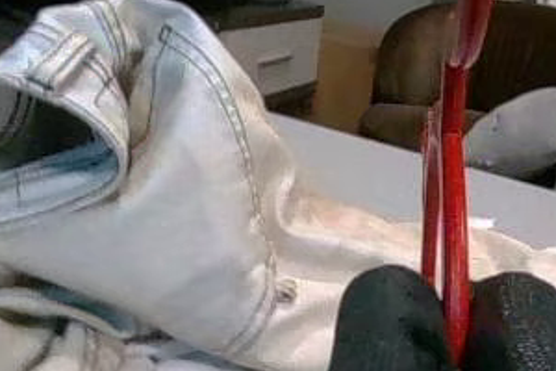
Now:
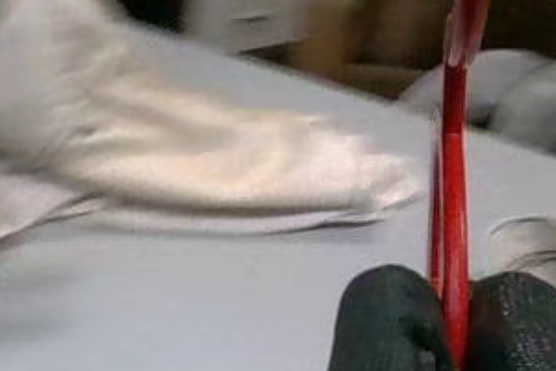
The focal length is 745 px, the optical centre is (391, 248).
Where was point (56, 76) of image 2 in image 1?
[246, 227]
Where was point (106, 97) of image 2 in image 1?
[294, 242]
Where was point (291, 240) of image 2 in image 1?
out of view
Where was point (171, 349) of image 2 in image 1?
out of view
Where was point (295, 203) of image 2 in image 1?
hidden
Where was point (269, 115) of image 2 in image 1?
hidden
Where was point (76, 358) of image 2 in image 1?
out of view
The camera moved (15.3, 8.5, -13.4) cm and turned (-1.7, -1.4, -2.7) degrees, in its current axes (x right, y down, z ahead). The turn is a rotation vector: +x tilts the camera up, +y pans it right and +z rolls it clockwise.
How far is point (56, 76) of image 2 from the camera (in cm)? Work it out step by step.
In image 1: (246, 227)
Lens distortion: small
Corrected for the turn = (246, 227) rotated by (1.7, 1.4, 2.7) degrees = (266, 199)
Disparity in x = 266 − 56 = 210 px
Pixels from centre = 266 − 391 = -125 px
Depth = (focal length × move right − pixels from centre × move ahead) ÷ disparity = (745 × 15.3 − (-125) × (-13.4)) ÷ 210 = (11398.5 − 1675) ÷ 210 = 9723.5 ÷ 210 = 46.3 cm
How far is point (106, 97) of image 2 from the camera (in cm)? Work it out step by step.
In image 1: (294, 242)
Lens distortion: small
Corrected for the turn = (294, 242) rotated by (1.7, 1.4, 2.7) degrees = (313, 216)
Disparity in x = 313 − 106 = 207 px
Pixels from centre = 313 − 391 = -78 px
Depth = (focal length × move right − pixels from centre × move ahead) ÷ disparity = (745 × 15.3 − (-78) × (-13.4)) ÷ 207 = (11398.5 − 1045.2) ÷ 207 = 10353.3 ÷ 207 = 50.0 cm
